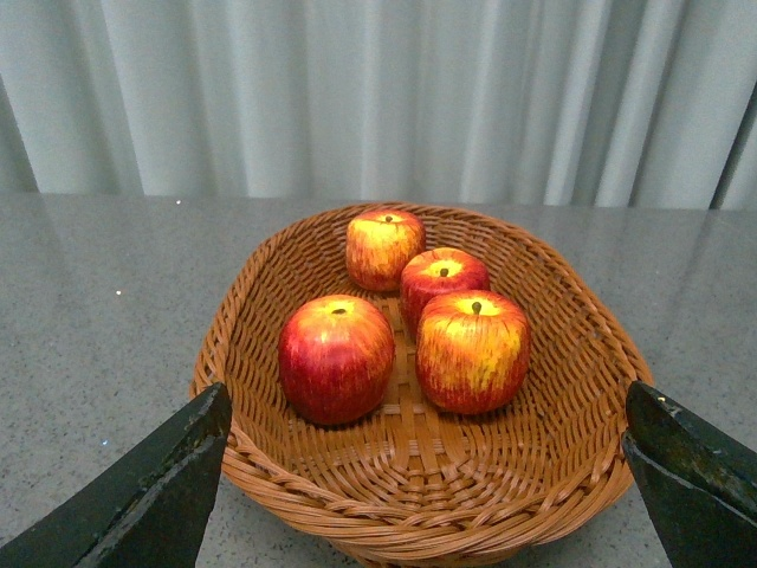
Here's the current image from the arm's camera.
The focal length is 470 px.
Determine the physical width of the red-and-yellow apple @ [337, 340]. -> ~64 mm
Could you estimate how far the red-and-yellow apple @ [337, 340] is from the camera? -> ~256 mm
